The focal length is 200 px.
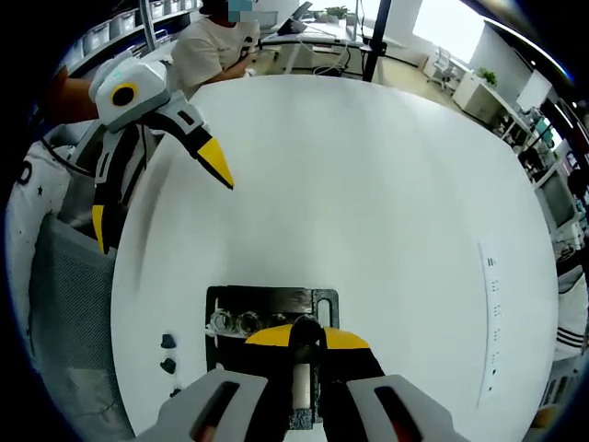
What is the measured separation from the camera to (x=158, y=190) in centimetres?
23.8

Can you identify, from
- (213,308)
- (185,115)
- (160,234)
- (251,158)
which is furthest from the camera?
(251,158)

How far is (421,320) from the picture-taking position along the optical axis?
18.5cm

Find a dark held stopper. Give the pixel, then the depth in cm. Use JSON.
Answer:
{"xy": [306, 330], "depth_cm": 11.7}

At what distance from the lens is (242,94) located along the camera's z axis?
1.111ft

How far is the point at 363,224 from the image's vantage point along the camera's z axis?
0.749 ft

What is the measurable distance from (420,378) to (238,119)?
0.487 m

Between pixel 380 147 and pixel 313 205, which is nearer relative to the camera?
pixel 313 205

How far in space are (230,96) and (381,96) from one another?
35.7cm

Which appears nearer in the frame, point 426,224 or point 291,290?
point 291,290

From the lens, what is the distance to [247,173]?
0.821 ft

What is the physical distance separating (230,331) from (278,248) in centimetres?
10.5

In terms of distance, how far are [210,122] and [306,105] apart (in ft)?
0.621

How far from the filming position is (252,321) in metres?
0.138

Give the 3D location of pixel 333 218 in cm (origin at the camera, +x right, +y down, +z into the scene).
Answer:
(3.7, -1.7, 22.9)

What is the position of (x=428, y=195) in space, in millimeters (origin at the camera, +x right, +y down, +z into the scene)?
(193, -58, 252)

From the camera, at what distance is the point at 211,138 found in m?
0.146

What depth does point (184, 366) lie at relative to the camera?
0.505 ft
